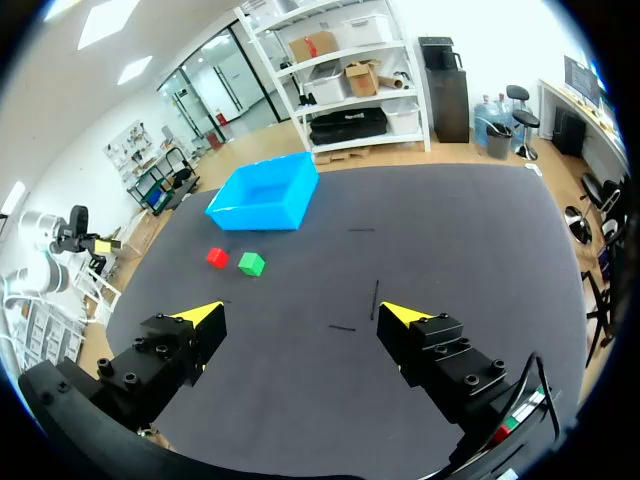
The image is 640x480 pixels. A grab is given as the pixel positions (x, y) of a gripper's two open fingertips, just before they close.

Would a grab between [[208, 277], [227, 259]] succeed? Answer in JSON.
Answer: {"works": false, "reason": "slips"}

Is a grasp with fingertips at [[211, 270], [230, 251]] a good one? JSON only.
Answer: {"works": true}

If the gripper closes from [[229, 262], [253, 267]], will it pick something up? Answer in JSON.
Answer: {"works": false, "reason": "finger_hits_object"}

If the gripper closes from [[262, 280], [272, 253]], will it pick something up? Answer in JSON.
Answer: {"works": false, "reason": "misses"}

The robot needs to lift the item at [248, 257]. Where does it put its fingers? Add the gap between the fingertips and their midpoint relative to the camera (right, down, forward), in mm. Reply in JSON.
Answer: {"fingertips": [[244, 285], [259, 249]], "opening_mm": 76, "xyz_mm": [-102, 61, 372]}

